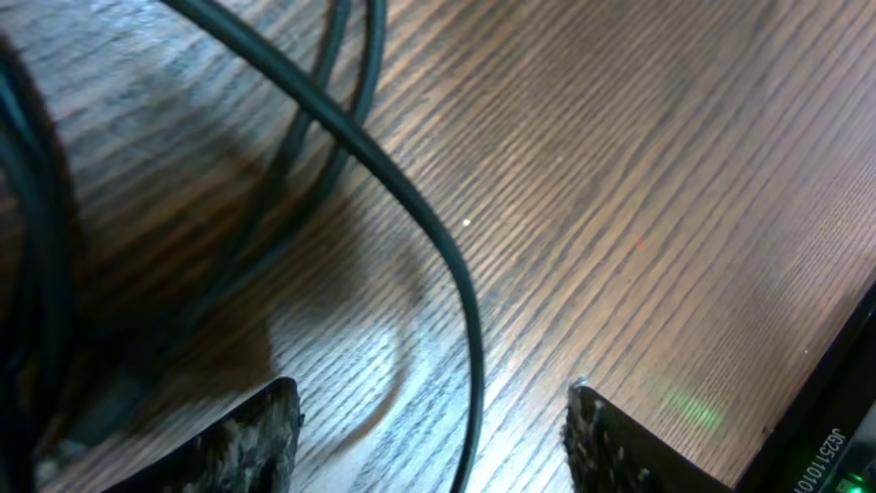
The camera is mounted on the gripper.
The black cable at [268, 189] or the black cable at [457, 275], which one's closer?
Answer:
the black cable at [268, 189]
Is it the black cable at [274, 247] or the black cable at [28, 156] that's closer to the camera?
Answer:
the black cable at [28, 156]
